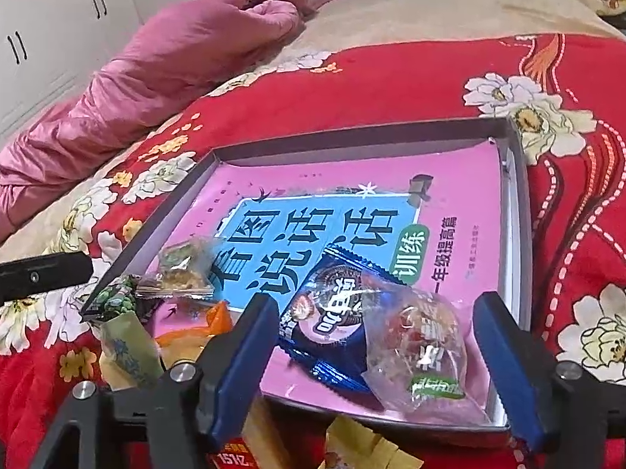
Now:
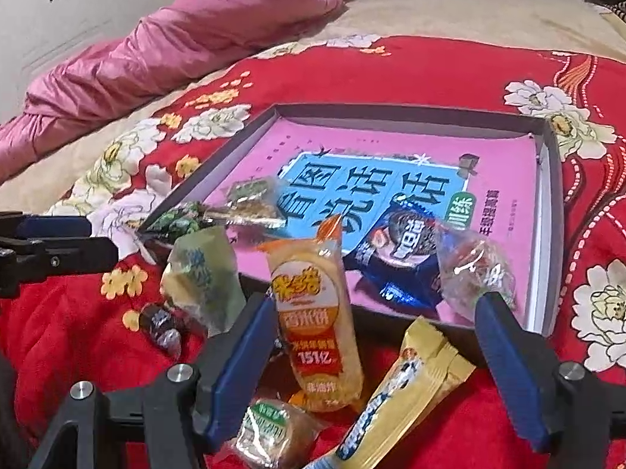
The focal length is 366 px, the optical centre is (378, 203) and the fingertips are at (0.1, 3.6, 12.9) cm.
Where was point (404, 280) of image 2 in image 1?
[333, 357]
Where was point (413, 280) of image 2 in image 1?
[343, 358]
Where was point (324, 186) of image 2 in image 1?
[261, 238]
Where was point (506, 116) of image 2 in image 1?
[461, 122]
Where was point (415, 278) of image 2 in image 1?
[343, 355]
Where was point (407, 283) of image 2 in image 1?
[337, 361]
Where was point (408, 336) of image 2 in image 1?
[329, 437]
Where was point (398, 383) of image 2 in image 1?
out of view
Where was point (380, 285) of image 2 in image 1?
[310, 362]
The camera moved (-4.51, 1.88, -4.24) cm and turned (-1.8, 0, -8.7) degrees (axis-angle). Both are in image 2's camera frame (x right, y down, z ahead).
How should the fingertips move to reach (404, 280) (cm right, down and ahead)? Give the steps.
In image 1: (333, 357)
Lens distortion: small
Without the rotation = (333, 357) rotated by (1.8, 0, 8.7) degrees = (312, 335)
Shift in x = 312 − 404 = -92 px
Pixels from centre = 312 − 378 = -66 px
Depth = (focal length × move right − pixels from centre × move ahead) / shift = (366 × (-4.51) − (-66) × (-4.24)) / (-92) = (-1650.66 − 279.84) / (-92) = -1930.5 / (-92) = 21.0 cm
Right of the camera = (x − centre x) × depth / focal length = (404 − 378) × 21.0 / 366 = 1.5 cm
Down from the camera = (y − centre y) × depth / focal length = (280 − 203) × 21.0 / 366 = 4.4 cm
Offset = (right, down, depth) − fingertips = (1.5, 4.4, 21.0) − (0.1, 3.6, 12.9) = (1.4, 0.8, 8.1) cm
Is that point where the fingertips would close? no
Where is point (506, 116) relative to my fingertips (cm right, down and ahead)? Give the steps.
In image 1: (461, 122)
Lens distortion: too large to triangulate
Depth by eye ≈ 31.8 cm
Right of the camera ≈ 11.8 cm
Down from the camera ≈ -8.1 cm
Offset = (right, down, depth) − fingertips = (11.8, -8.1, 31.8) − (0.1, 3.6, 12.9) = (11.7, -11.7, 18.9) cm
Is that point where the fingertips would close? no
